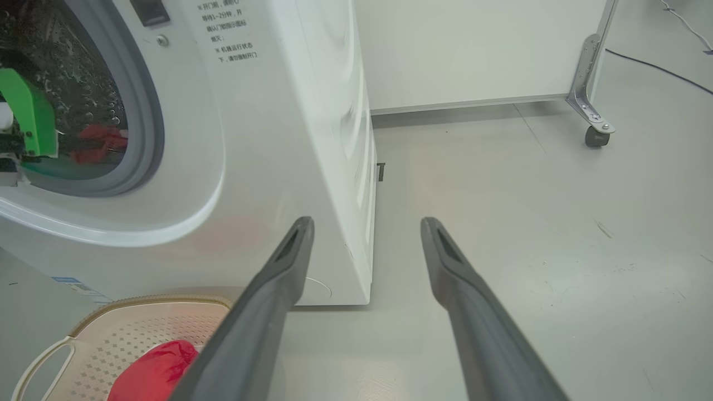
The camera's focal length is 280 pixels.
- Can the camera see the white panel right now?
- yes
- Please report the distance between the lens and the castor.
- 62.8 cm
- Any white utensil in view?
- no
